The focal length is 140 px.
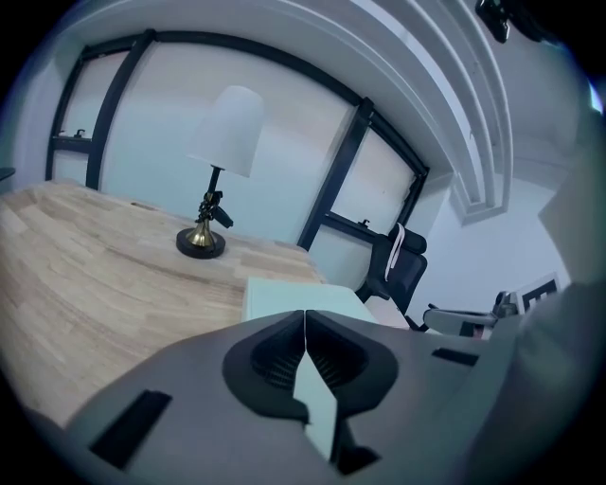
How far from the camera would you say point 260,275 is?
1.107 ft

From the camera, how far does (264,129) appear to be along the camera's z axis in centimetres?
65.2

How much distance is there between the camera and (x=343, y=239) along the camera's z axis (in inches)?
42.86

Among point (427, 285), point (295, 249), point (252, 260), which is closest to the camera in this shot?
point (252, 260)

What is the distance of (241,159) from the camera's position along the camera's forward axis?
24.7cm

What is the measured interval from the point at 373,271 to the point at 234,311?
93.6cm

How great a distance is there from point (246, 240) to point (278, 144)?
0.60 m

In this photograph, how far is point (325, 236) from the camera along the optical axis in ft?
3.39

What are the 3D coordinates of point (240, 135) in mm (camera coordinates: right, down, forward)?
(-117, -199, 217)

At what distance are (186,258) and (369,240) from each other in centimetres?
119.7

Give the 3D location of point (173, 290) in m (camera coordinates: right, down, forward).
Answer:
(-0.215, 0.079, 0.184)

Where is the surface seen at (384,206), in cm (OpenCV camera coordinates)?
(67.6, -30.5, 107.0)

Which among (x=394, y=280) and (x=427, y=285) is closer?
(x=394, y=280)

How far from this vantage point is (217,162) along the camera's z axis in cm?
20.9

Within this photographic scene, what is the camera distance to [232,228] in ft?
2.70

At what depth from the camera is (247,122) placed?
0.21 metres

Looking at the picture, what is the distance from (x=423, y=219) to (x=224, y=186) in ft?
4.90

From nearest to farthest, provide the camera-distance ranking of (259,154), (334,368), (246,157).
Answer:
(334,368)
(246,157)
(259,154)

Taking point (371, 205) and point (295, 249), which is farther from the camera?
point (371, 205)

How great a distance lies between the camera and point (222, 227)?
2.494 ft

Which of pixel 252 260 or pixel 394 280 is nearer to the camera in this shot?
pixel 252 260

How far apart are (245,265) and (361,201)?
0.94 m

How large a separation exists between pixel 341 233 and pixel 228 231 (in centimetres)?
81.3
